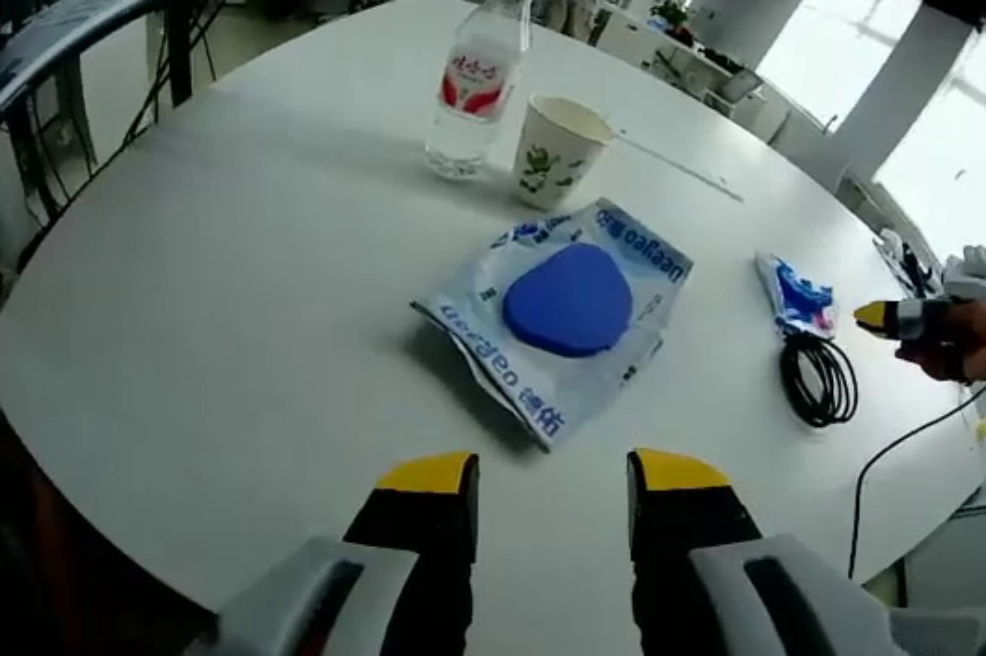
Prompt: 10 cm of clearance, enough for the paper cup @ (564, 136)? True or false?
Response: true

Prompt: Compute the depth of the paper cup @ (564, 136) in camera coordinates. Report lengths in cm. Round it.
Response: 27 cm

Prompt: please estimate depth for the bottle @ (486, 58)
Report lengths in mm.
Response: 233 mm

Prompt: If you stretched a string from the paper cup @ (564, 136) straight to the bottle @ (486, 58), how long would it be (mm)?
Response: 80 mm

